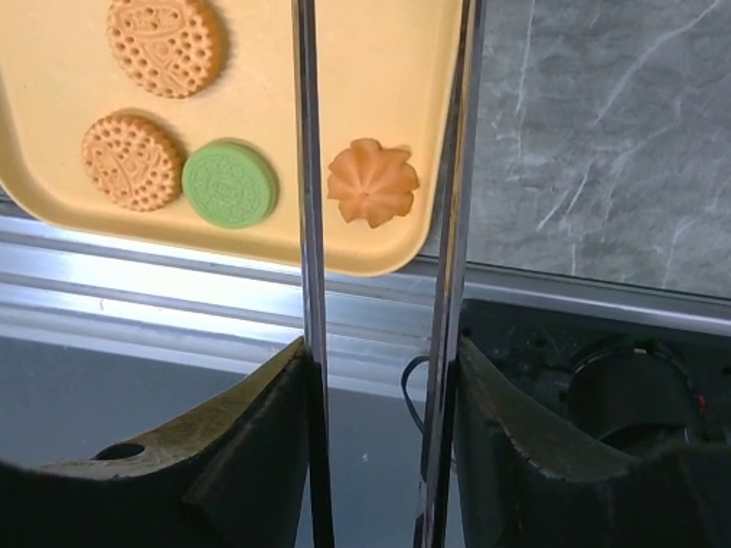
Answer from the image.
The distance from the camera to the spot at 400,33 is 0.238 m.
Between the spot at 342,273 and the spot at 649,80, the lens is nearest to the spot at 649,80.
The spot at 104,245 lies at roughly 0.325 m from the camera.
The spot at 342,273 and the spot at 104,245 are 0.138 m apart.
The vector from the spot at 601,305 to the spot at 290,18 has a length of 0.205 m.
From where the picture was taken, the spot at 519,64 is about 0.239 m away.
